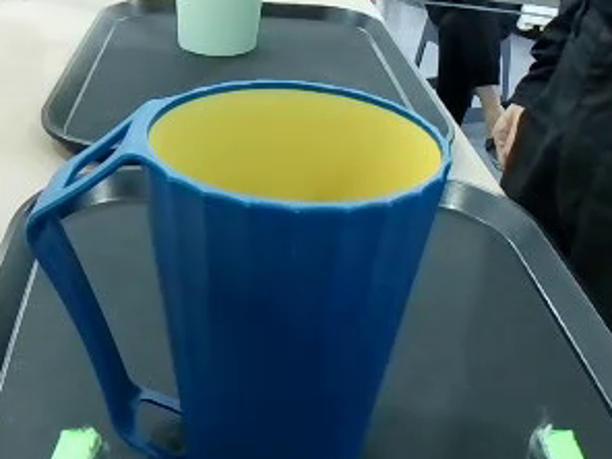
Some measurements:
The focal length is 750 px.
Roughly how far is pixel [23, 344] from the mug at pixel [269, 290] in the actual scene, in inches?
approx. 6.4 in
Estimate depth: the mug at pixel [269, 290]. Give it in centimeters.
approx. 17.0 cm
